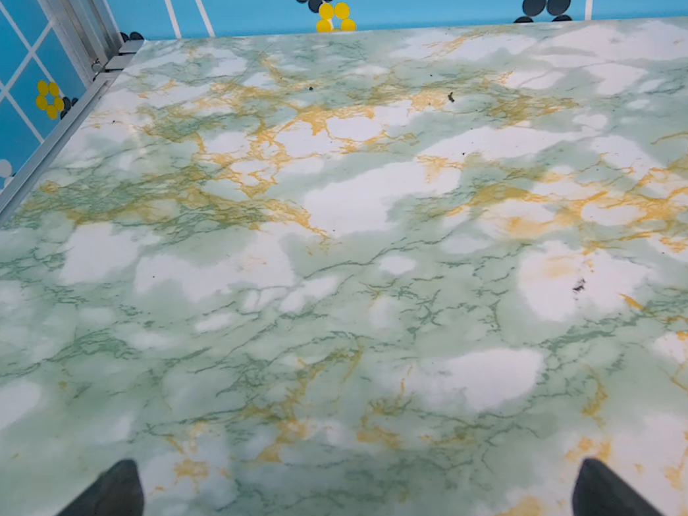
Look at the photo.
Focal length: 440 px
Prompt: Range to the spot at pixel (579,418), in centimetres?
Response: The spot at pixel (579,418) sits about 17cm away.

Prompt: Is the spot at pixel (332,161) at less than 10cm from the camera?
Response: No

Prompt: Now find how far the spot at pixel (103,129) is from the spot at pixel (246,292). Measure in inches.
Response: I'd say 7in.

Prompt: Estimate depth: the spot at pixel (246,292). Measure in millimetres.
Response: Around 221mm.

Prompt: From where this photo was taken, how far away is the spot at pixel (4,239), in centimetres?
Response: I'd estimate 26cm.

